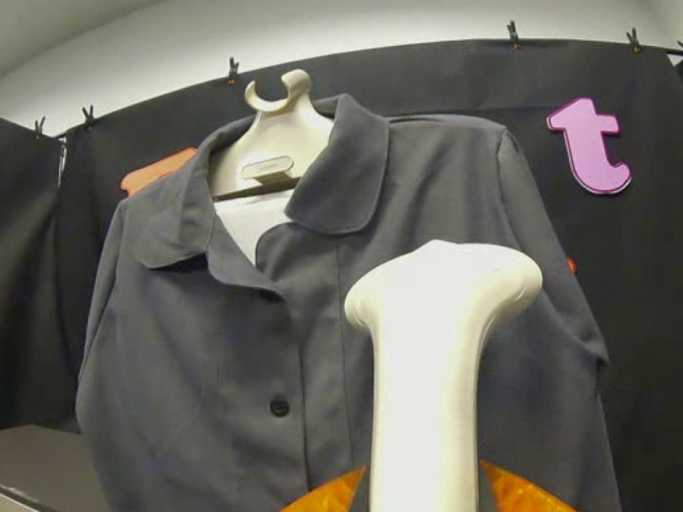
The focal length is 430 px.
### What distance is the garment steamer from the camera at? (Unit: millimeters)
111 mm

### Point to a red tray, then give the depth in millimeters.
I can't find the red tray in this picture.

### how far between the grey button-up shirt located at (x=230, y=355) and the spot at (x=487, y=54)
(Unit: millimeters)
1132 mm

